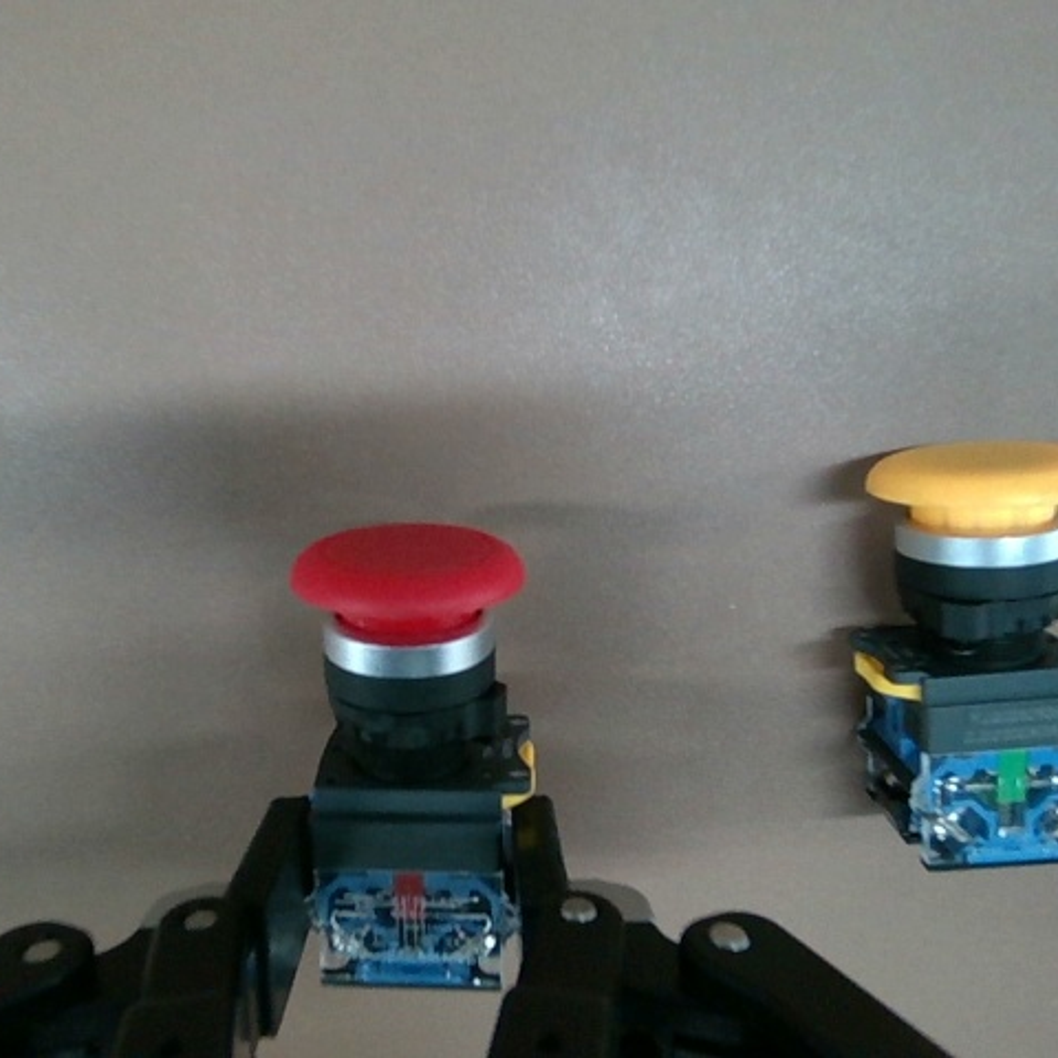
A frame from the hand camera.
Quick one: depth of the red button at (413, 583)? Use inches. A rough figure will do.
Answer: Looks like 5 in.
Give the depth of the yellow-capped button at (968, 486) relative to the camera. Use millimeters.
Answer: 147 mm or so.
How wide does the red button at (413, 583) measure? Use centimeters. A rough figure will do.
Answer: Just about 4 cm.
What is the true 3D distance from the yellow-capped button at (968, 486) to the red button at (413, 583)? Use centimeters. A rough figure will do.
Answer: Roughly 10 cm in a straight line.
